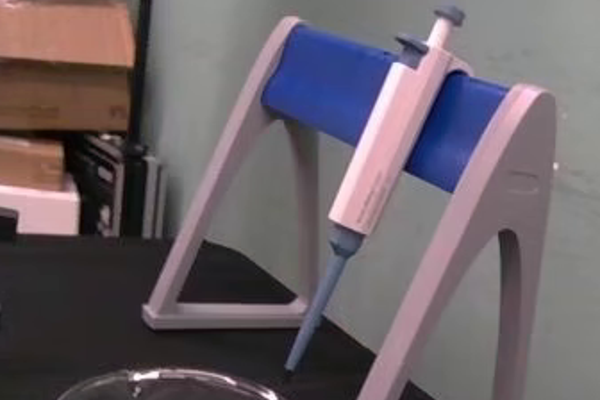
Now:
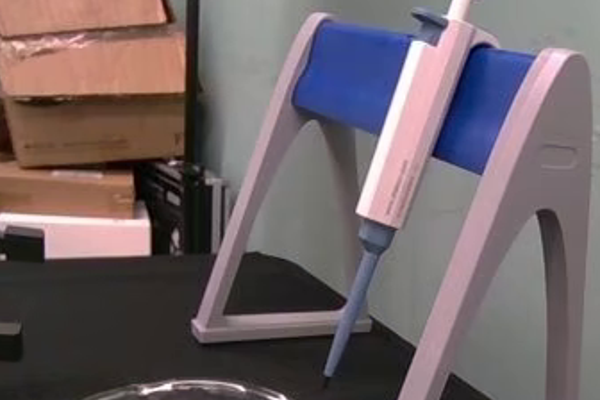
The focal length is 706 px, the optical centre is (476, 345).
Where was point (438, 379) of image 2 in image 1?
[400, 379]
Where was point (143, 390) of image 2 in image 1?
[134, 376]
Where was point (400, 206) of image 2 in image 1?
[371, 214]
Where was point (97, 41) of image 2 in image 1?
[32, 4]
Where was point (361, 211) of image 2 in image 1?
[333, 216]
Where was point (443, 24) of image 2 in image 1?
[424, 50]
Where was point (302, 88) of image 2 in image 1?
[272, 88]
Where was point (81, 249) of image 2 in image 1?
hidden
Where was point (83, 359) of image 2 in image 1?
[32, 339]
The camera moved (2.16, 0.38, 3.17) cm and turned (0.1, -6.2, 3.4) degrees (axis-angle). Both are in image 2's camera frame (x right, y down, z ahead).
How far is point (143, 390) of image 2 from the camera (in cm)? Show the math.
Match in image 1: (134, 376)
Lens distortion: small
Corrected for the turn = (134, 376) rotated by (-0.1, 6.2, -3.4) degrees = (226, 393)
Parallax in x = 226 - 143 = 83 px
Pixels from centre = 226 - 476 = -250 px
Depth = (focal length × move right - pixels from centre × move ahead) / parallax = (706 × 2.16 - (-250) × 3.17) / 83 = (1524.96 - (-792.5)) / 83 = 2317.46 / 83 = 27.9 cm
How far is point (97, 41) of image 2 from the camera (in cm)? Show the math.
Match in image 1: (32, 4)
Lens distortion: too large to triangulate
Depth ≈ 162.7 cm
